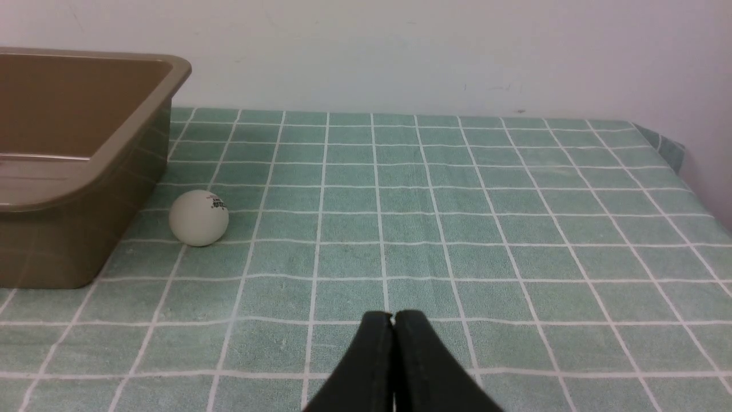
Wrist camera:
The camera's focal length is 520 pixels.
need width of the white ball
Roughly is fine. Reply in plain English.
4 centimetres, roughly.
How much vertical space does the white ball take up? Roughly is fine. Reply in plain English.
Its top is 4 centimetres up.
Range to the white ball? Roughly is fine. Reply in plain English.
I'd say 36 centimetres.
